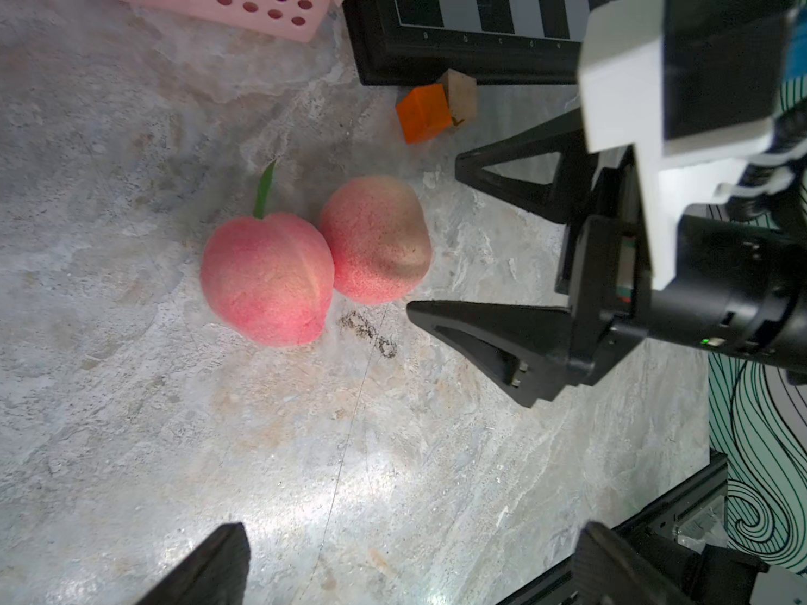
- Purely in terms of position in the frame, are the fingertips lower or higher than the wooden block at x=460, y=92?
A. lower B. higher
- A
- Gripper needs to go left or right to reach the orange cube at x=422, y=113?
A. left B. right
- B
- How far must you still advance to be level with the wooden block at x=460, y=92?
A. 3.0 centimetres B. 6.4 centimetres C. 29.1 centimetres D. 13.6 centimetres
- C
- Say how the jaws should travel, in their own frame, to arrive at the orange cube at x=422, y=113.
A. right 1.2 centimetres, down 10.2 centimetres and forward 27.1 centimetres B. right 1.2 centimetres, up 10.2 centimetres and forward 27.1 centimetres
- B
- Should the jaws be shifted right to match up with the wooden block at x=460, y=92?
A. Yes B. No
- A
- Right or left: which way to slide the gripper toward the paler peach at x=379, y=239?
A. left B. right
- A
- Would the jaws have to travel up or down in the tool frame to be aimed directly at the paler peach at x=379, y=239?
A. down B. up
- B
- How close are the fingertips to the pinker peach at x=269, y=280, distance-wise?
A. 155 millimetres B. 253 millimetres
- A
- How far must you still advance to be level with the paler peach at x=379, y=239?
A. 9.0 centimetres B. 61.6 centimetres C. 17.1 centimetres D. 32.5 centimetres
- C
